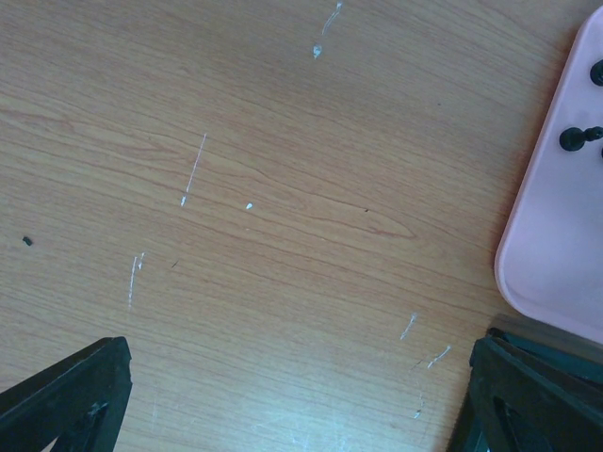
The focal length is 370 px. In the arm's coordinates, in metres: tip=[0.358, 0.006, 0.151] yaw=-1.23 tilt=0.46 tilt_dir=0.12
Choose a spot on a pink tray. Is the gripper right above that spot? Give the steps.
Pink tray: at (549, 256)
Where the gripper would land: (276, 285)
Gap right in the picture ≈ 0.186 m
Gap up in the picture ≈ 0.018 m
Picture right, in the arm's axes = (cos(yaw), sin(yaw)) = (cos(-1.23), sin(-1.23)) = (0.334, -0.942)
Picture up, in the arm's axes = (-sin(yaw), cos(yaw)) = (0.942, 0.334)
Move = gap right × picture right + gap up × picture up = 0.186 × (0.334, -0.942) + 0.018 × (0.942, 0.334) = (0.079, -0.169) m
New position = tip + move = (0.358, 0.006) + (0.079, -0.169) = (0.437, -0.163) m
Distance to move = √(0.079² + (-0.169)²) = 0.187 m
Lined up (within 0.02 m)? 0.187 ≥ 0.02, so no
